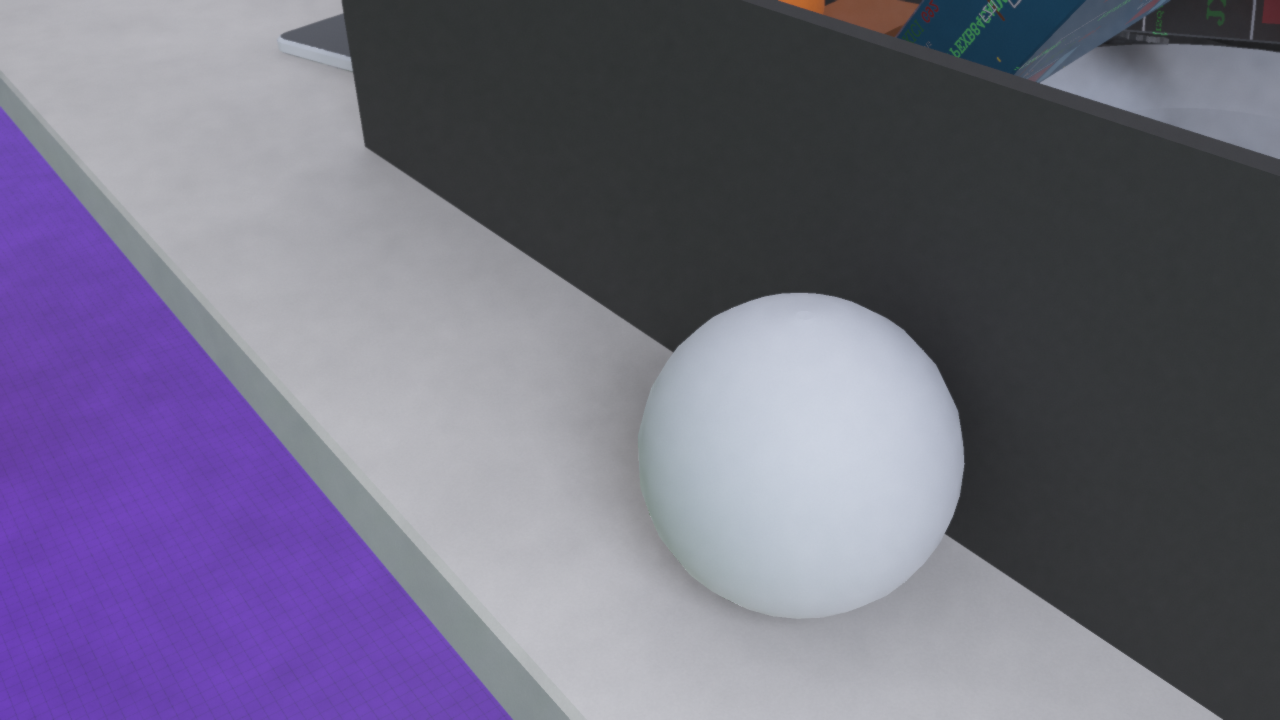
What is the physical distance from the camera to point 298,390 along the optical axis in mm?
383

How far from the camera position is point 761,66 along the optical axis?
312 millimetres

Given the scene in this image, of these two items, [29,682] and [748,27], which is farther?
[29,682]

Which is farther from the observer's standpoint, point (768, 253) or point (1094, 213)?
point (768, 253)

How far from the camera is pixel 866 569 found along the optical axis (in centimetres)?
25.7

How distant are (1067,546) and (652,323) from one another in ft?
0.523

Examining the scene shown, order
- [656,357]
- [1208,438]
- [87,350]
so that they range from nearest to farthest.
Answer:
[1208,438] < [656,357] < [87,350]

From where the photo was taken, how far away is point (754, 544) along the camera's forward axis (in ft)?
0.835

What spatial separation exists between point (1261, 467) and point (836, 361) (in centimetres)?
8.3

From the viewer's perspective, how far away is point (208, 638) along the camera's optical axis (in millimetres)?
1175

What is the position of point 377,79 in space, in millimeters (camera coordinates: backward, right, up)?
(-511, -109, 117)

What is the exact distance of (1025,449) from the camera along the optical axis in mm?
283

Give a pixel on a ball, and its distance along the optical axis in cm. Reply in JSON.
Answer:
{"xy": [800, 455], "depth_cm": 24.8}

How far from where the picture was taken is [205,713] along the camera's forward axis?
1097mm

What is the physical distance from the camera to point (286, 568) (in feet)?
4.121

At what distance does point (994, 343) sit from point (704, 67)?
0.364 ft

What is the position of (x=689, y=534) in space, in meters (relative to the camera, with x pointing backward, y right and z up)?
(-0.264, 0.011, -0.038)

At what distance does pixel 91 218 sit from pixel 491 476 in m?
1.862
